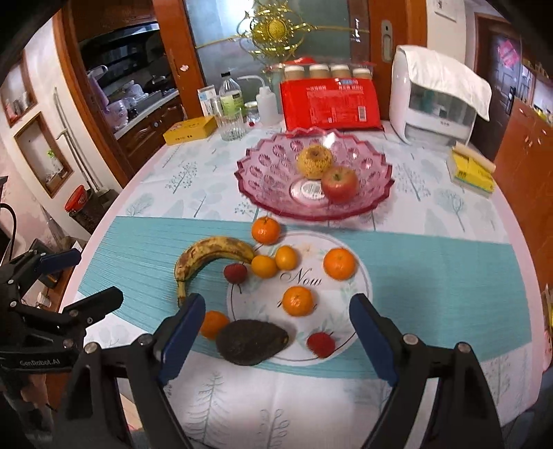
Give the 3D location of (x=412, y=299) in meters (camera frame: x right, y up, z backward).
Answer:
(0.195, -0.089, -0.251)

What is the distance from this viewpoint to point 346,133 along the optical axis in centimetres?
53.8

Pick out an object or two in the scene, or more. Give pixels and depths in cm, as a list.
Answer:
- bench (432, 249): 29.1 cm
- pink bowl (272, 193): 37.8 cm

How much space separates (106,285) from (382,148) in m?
0.73

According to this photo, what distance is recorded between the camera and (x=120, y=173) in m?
1.06

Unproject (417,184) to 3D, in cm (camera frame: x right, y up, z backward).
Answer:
(31.1, 11.7, -38.4)

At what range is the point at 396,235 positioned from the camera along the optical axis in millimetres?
319

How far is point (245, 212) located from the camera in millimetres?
389

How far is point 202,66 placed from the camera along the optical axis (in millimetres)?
560

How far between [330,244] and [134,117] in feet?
5.47

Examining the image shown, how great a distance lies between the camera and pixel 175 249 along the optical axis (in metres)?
0.36

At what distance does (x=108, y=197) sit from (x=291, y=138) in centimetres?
150.3

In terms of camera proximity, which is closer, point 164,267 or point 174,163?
point 164,267

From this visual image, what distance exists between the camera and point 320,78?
0.43 metres

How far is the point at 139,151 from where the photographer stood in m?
1.23

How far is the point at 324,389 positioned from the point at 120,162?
4.948ft

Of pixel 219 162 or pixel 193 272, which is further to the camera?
pixel 219 162
